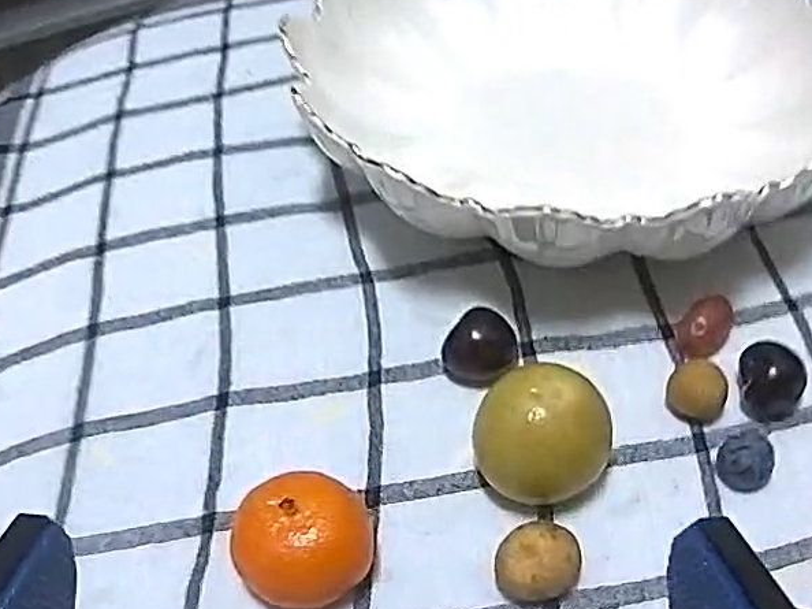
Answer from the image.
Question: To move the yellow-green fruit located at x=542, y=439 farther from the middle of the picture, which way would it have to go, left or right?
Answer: right

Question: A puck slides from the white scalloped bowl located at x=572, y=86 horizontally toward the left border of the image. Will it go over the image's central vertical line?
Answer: yes

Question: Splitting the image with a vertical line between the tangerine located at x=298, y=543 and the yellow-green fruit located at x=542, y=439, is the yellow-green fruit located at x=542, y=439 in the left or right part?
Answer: right

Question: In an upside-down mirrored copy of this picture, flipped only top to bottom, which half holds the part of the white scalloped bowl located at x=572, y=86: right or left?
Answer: right

